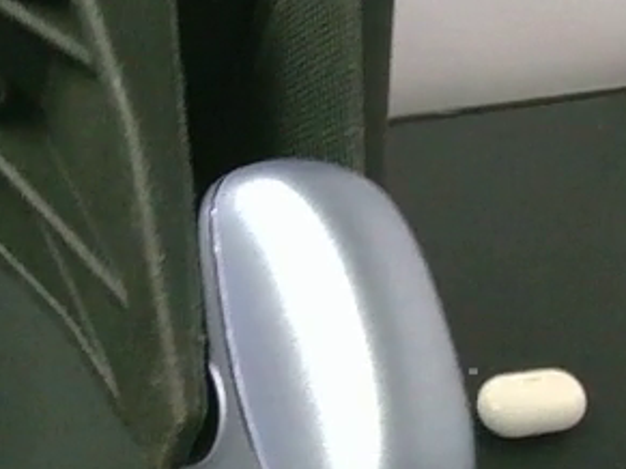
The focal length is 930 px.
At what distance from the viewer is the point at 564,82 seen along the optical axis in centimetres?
94.6

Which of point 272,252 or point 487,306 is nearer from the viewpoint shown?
point 272,252

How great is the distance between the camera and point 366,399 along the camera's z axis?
11.6cm

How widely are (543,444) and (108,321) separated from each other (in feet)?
1.50

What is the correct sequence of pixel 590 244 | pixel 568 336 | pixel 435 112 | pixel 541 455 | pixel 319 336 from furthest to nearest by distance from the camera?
pixel 435 112, pixel 590 244, pixel 568 336, pixel 541 455, pixel 319 336

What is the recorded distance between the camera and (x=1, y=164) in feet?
0.51

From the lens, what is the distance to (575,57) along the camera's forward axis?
92.6 cm

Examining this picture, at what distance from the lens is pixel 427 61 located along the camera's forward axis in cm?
86.7

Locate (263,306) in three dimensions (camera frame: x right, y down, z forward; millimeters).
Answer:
(-6, 9, 123)

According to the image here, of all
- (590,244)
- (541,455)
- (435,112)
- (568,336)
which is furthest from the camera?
(435,112)

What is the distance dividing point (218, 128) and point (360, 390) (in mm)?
76

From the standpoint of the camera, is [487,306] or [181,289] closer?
[181,289]

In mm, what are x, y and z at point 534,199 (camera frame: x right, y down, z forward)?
(180, -28, 737)

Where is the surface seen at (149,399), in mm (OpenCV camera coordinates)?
(-21, 22, 130)

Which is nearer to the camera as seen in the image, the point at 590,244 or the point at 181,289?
the point at 181,289

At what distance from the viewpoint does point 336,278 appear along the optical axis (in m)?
0.12

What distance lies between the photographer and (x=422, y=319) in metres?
0.12

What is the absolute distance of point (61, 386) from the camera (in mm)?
572

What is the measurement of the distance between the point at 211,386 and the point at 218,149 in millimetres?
61

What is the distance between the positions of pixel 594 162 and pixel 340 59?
2.216ft

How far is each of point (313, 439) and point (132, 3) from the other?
2.62 inches

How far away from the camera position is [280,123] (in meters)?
0.16

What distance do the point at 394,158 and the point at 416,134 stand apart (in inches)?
1.66
